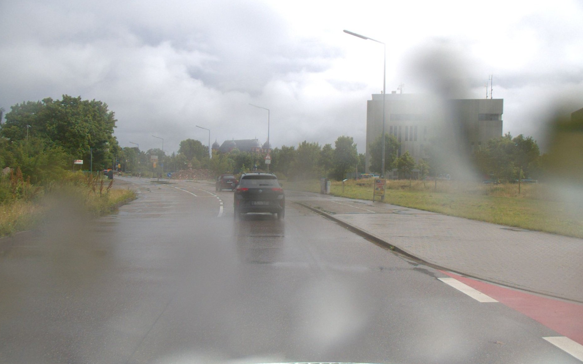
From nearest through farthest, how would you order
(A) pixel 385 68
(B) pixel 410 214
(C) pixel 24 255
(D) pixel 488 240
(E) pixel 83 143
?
(D) pixel 488 240
(C) pixel 24 255
(B) pixel 410 214
(A) pixel 385 68
(E) pixel 83 143

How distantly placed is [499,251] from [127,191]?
83.4 ft

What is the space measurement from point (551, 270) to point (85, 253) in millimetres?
14222

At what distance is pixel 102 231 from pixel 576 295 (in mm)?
20312

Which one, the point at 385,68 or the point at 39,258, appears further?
the point at 385,68

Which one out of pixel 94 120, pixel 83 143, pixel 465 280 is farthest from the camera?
pixel 94 120

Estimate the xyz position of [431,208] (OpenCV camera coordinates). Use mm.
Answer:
(5867, 1049, 21010)

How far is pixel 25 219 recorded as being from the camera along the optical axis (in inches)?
503

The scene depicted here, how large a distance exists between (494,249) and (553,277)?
2.42 m

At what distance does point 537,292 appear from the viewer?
22.0ft

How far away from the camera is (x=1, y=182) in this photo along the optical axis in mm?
20023

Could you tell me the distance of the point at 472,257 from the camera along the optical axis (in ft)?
30.4

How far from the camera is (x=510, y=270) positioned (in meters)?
8.13

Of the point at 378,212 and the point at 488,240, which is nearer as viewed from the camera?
the point at 488,240

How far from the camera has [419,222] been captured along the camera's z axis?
49.2 feet

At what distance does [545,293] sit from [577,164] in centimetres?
7054

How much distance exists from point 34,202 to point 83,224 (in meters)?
1.77

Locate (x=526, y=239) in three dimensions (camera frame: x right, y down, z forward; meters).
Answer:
(5.28, 1.23, 11.22)

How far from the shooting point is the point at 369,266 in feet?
27.9

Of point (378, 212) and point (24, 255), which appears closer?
point (24, 255)

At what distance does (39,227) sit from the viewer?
1307 centimetres

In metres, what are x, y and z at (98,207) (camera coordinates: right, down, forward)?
(-7.51, 0.93, 19.61)

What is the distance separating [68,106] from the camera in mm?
60677
